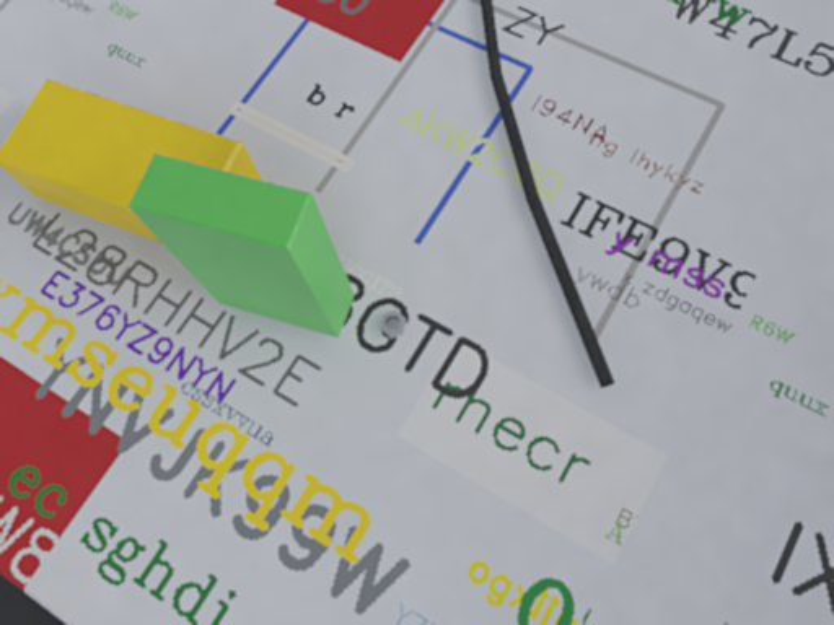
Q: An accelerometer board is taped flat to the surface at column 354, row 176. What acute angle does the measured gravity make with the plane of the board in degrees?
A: 90
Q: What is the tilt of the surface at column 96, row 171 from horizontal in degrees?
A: 0
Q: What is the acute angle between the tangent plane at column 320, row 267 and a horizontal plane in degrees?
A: 90
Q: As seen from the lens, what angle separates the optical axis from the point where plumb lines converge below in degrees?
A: 20
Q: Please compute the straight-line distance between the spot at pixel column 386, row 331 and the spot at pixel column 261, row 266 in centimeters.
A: 7
